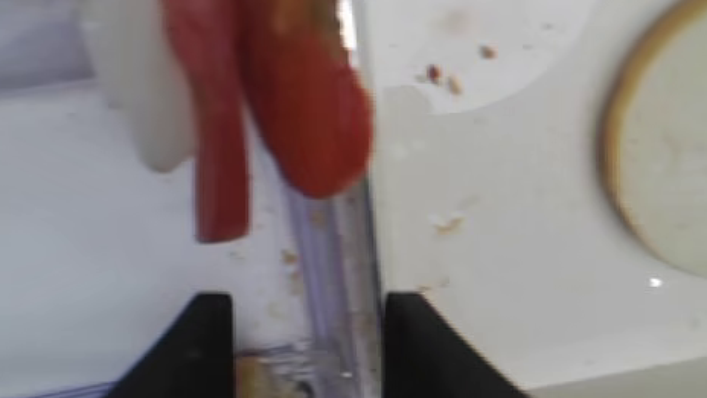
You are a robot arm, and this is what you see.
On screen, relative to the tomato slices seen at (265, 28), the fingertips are lower.
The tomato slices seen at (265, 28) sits 6.4 centimeters from the gripper's fingertips.
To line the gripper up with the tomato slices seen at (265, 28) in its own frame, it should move 0.8 centimeters to the left and 4.3 centimeters up.
